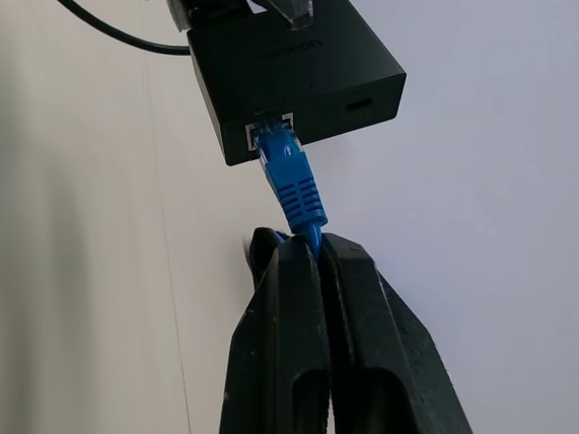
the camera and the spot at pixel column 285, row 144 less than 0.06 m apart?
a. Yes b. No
b

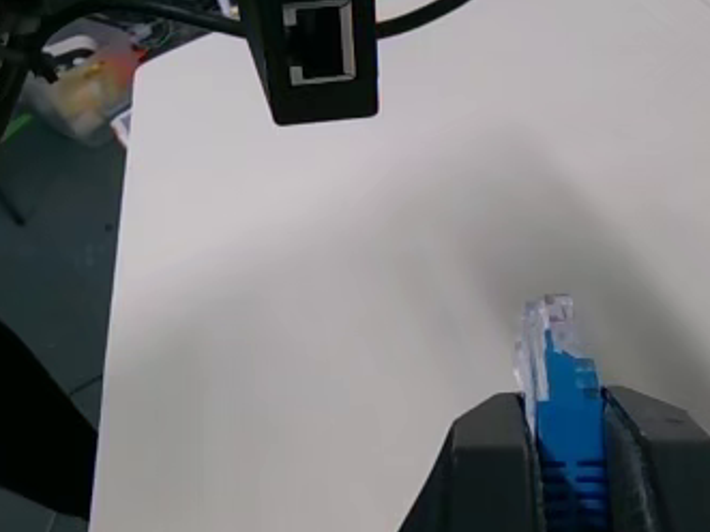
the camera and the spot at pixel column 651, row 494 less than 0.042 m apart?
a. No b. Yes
a

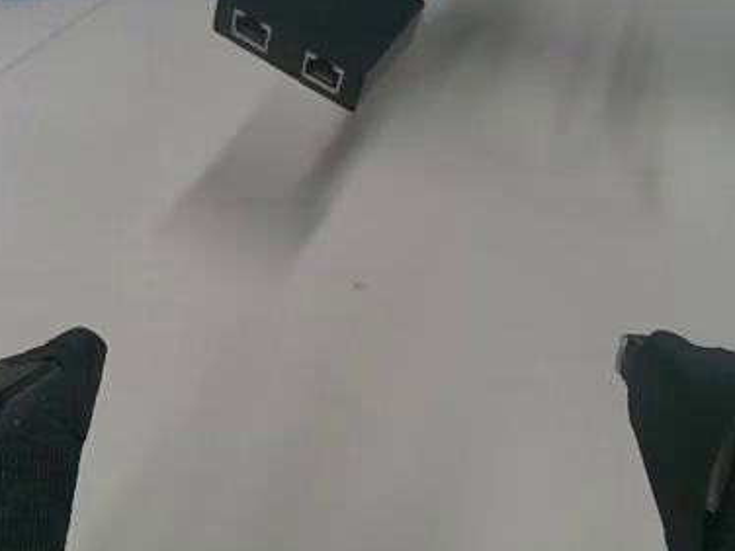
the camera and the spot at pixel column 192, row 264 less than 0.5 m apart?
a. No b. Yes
b

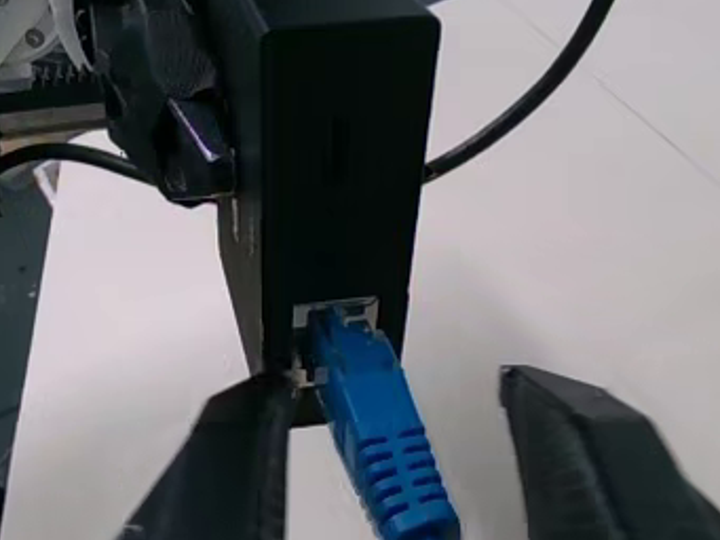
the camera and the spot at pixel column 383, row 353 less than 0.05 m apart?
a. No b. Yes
a

